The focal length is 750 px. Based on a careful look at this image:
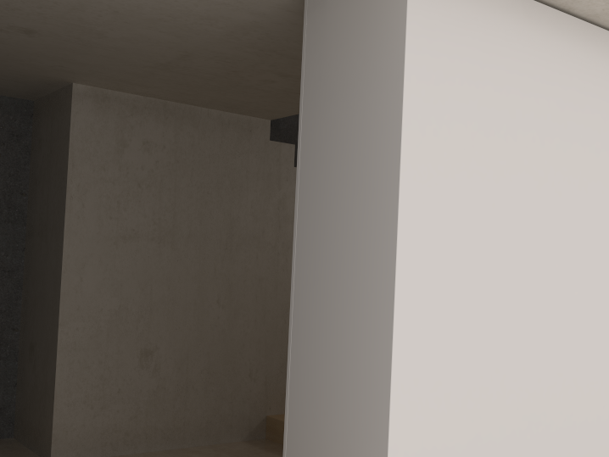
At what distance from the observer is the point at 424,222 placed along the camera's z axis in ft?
8.82

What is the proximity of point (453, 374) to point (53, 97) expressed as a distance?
369 cm

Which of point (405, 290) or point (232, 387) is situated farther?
point (232, 387)

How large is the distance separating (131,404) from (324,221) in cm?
287

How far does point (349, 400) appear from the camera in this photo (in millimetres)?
2742

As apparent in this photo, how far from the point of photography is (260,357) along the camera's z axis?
585cm

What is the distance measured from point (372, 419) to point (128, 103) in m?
3.32

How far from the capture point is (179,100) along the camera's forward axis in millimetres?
5358

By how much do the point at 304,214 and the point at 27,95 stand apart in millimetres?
3236

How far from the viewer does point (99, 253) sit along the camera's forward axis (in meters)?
5.05

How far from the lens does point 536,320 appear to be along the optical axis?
3.08 metres

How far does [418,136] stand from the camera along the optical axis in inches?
105

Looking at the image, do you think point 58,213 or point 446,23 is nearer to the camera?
point 446,23

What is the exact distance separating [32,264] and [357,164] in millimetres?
3393

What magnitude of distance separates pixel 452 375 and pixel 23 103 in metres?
4.09

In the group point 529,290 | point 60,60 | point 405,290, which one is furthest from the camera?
point 60,60

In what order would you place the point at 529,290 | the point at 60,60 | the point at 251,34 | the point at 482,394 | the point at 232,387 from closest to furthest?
the point at 482,394
the point at 529,290
the point at 251,34
the point at 60,60
the point at 232,387

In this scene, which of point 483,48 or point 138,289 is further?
point 138,289

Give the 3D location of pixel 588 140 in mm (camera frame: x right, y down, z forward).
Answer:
(1240, -385, 3321)

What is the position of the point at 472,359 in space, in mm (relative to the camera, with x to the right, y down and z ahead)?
(634, 495, 2839)

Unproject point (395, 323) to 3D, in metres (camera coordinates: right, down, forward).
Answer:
(0.31, 0.33, 2.60)

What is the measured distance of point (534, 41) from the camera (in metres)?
3.09

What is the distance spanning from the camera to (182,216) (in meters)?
5.44
